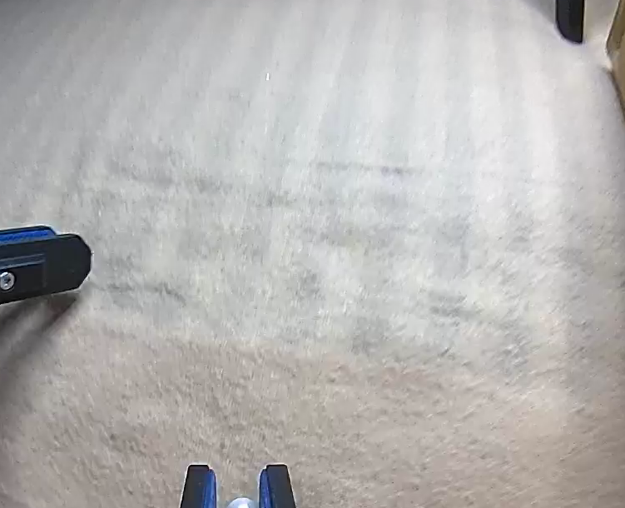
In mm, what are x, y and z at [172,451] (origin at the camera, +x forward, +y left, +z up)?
(136, 40, -57)

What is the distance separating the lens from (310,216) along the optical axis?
0.564ft

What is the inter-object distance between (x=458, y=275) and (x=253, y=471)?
0.277ft

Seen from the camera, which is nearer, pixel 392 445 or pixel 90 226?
pixel 392 445

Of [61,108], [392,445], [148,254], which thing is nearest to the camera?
[392,445]

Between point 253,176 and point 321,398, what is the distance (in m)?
0.085

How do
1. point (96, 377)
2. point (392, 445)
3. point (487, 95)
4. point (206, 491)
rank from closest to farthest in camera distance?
point (206, 491)
point (392, 445)
point (96, 377)
point (487, 95)

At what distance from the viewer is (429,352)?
0.143 meters

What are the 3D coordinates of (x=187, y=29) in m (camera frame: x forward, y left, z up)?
(0.241, 0.059, 0.117)

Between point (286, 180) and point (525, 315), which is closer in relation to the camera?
point (525, 315)

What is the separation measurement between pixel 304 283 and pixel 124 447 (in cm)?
7.5

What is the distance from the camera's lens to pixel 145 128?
206 mm

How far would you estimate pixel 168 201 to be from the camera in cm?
18.3

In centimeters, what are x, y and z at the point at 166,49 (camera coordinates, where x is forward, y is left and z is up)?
(23.4, 6.8, 10.4)

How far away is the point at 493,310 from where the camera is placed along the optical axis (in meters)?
0.147

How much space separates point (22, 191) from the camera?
200 millimetres

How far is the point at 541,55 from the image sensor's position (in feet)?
0.675

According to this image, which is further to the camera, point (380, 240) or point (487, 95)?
point (487, 95)

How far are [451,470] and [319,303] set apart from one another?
0.206ft

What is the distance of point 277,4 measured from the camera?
0.242m

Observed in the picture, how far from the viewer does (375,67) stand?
207mm

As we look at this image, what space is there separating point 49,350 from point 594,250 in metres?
0.189

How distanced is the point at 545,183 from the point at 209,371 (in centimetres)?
13.1
